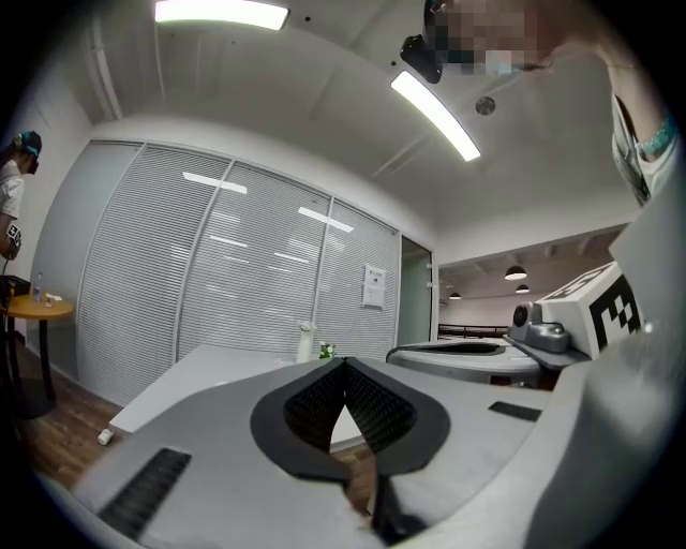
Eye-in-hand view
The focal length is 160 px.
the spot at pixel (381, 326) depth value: 187.7 centimetres.
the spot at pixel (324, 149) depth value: 184.9 centimetres.
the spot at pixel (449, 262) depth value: 262.1 centimetres.
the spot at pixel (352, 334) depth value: 165.1 centimetres.
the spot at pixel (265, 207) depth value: 137.8 centimetres.
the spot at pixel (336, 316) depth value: 158.6 centimetres.
